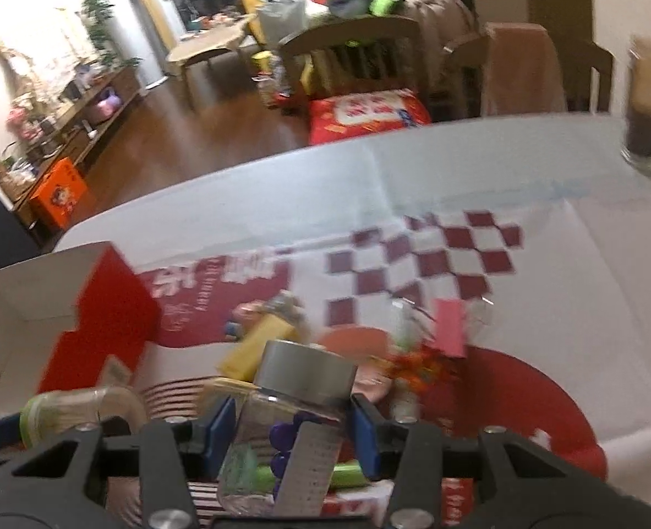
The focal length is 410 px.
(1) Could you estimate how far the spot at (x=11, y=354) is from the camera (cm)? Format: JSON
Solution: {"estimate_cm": 46.0}
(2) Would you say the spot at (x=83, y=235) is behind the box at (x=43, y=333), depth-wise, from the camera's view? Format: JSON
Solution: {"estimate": true}
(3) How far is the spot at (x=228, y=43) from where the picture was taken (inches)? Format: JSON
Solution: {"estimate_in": 109.4}
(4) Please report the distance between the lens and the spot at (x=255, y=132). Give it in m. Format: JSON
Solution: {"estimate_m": 2.440}
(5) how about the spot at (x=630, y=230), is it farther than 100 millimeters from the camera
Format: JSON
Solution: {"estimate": true}
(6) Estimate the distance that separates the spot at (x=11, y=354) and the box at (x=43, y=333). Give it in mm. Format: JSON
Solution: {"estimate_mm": 70}
